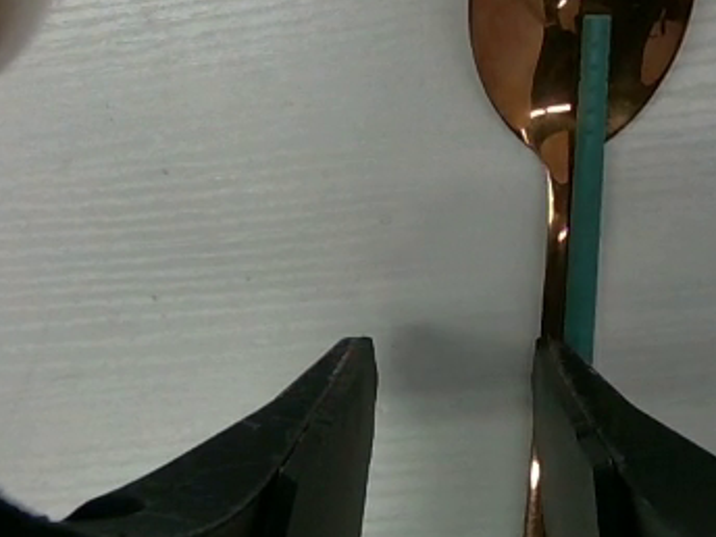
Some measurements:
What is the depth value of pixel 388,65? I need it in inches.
6.0 in.
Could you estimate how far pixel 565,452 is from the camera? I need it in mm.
104 mm.
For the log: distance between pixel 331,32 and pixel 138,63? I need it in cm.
3.7 cm.
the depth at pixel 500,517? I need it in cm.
17.0 cm.
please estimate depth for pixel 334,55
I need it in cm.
15.4 cm.
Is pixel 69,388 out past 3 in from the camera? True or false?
True.
